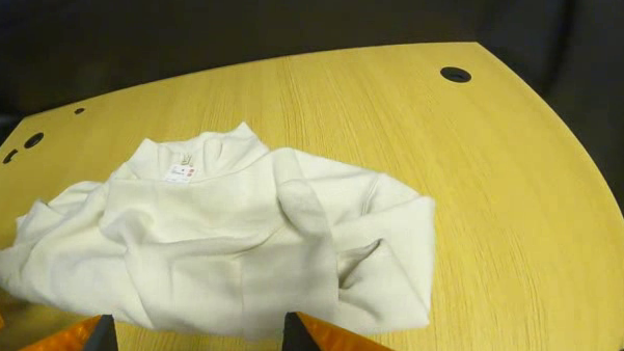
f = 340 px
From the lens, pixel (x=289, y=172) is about 395 mm away.
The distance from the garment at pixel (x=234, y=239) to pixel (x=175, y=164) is 171 mm.
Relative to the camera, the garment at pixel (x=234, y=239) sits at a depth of 324 mm.
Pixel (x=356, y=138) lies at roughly 452 mm from the camera.
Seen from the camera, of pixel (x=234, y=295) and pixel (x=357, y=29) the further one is pixel (x=357, y=29).
